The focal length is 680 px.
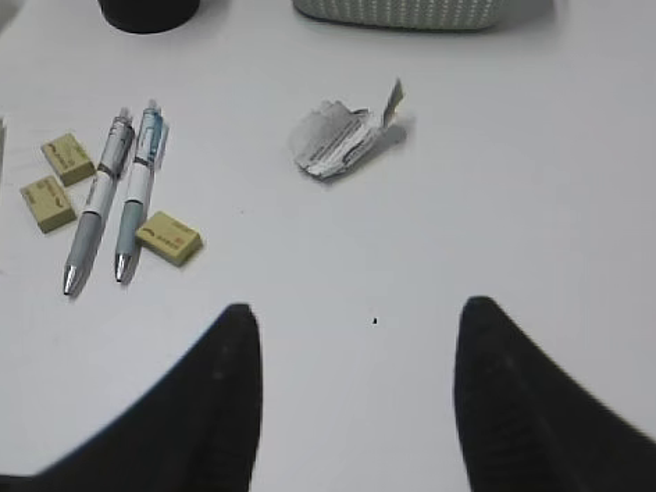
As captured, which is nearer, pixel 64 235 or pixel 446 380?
pixel 446 380

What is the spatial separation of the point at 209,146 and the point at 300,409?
18.9cm

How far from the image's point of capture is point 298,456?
33.1 cm

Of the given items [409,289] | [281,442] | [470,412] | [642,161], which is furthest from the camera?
[642,161]

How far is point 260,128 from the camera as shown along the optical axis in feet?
1.490

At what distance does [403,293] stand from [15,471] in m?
0.207

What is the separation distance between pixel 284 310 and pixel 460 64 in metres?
0.234

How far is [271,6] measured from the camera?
0.530m

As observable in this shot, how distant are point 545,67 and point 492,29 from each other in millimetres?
54

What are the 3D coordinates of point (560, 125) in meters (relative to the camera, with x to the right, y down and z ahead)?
(0.157, -0.081, 0.449)

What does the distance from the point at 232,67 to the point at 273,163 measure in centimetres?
9.9

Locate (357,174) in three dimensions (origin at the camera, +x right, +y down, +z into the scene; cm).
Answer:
(1.9, -4.5, 42.9)

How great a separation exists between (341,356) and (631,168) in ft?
0.739

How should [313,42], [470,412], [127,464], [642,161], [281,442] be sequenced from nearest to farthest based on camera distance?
[127,464]
[470,412]
[281,442]
[642,161]
[313,42]

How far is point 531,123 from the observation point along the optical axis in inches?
17.76

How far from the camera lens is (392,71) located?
1.588ft

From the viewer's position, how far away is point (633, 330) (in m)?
0.361

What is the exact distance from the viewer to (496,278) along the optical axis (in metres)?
0.382

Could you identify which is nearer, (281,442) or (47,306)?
(281,442)

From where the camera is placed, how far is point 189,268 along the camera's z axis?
1.290ft

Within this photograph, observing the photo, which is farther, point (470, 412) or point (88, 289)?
point (88, 289)

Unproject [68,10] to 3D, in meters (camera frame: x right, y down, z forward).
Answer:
(-0.197, -0.180, 0.529)

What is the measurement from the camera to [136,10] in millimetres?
500
